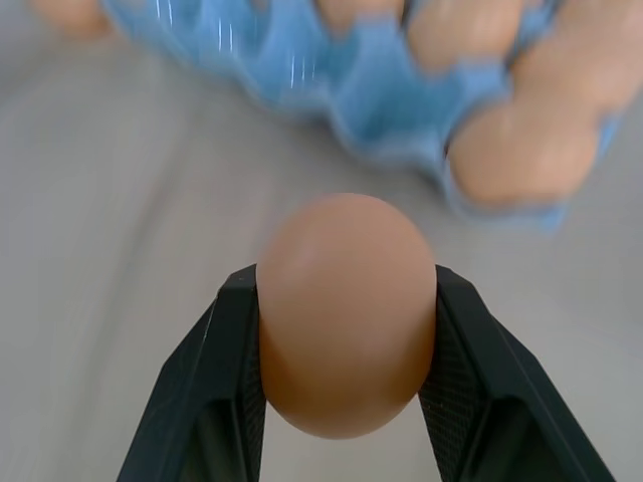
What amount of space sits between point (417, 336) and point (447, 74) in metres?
0.130

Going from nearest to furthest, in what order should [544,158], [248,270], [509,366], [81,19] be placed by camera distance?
[509,366] < [248,270] < [544,158] < [81,19]

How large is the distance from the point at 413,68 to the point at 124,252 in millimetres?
145

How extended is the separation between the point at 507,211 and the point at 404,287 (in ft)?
0.320

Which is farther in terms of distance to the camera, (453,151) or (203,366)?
(453,151)

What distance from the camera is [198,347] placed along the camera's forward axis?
0.064 metres

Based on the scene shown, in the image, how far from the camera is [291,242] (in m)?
0.075

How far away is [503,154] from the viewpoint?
14.6cm

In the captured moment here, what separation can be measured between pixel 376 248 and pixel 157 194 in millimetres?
139

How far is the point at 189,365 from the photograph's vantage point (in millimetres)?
62

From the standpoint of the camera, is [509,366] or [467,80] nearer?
[509,366]

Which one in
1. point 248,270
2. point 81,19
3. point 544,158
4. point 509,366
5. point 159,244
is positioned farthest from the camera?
point 81,19

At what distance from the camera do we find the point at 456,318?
0.218ft

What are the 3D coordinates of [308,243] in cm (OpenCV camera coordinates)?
(-0.1, 0.1, 7.3)

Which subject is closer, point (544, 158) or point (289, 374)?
point (289, 374)

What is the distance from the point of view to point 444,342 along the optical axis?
0.068 meters

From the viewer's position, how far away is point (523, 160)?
0.143m

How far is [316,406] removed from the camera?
0.068 metres

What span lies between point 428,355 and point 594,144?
11.8cm

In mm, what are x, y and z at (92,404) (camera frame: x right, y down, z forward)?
(-80, 59, 141)

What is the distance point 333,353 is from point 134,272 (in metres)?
0.124

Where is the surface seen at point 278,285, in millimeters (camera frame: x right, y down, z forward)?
(-7, 8, 72)

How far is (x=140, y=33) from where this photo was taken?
0.186 meters
